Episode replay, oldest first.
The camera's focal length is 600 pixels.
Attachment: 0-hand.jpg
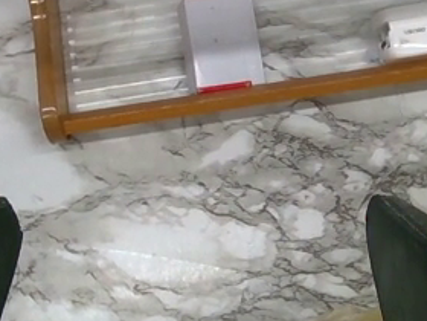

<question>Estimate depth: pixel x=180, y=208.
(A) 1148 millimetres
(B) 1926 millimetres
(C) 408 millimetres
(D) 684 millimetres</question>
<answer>(C) 408 millimetres</answer>
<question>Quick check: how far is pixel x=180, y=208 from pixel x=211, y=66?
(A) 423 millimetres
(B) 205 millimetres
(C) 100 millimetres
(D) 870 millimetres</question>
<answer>(C) 100 millimetres</answer>
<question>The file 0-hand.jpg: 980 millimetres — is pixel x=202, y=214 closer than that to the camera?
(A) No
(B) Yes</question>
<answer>(B) Yes</answer>
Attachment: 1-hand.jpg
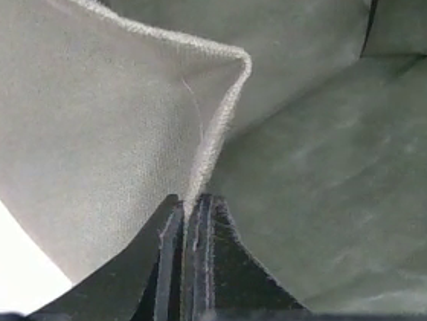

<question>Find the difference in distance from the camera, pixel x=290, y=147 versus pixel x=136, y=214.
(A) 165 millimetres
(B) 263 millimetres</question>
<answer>(A) 165 millimetres</answer>
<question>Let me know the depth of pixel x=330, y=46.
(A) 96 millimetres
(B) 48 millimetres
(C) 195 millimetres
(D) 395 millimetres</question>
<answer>(D) 395 millimetres</answer>
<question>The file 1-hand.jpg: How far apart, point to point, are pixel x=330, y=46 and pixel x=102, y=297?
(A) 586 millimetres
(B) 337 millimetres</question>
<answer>(B) 337 millimetres</answer>
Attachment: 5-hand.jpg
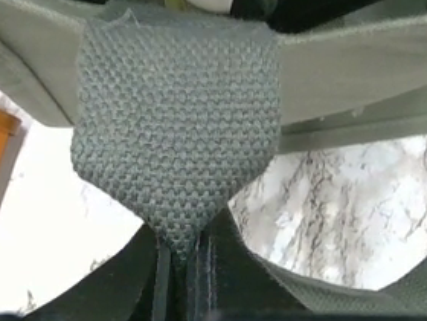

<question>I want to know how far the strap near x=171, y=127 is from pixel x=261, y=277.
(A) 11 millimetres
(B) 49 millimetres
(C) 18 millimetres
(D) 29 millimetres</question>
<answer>(D) 29 millimetres</answer>
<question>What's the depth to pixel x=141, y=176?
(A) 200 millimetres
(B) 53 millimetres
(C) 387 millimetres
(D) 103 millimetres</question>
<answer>(D) 103 millimetres</answer>
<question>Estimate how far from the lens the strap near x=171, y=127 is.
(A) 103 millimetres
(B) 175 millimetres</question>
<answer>(A) 103 millimetres</answer>
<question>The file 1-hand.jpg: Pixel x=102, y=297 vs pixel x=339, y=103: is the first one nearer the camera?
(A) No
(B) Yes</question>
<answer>(B) Yes</answer>
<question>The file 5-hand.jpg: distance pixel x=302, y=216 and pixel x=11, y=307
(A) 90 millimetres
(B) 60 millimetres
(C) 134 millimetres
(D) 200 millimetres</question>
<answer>(D) 200 millimetres</answer>
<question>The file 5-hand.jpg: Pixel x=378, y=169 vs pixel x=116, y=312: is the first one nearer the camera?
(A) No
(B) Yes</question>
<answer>(A) No</answer>
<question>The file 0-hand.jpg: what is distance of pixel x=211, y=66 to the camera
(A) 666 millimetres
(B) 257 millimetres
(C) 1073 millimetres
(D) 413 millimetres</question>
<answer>(D) 413 millimetres</answer>
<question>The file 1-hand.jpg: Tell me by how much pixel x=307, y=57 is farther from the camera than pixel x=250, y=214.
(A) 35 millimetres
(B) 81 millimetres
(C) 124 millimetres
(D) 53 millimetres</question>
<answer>(B) 81 millimetres</answer>
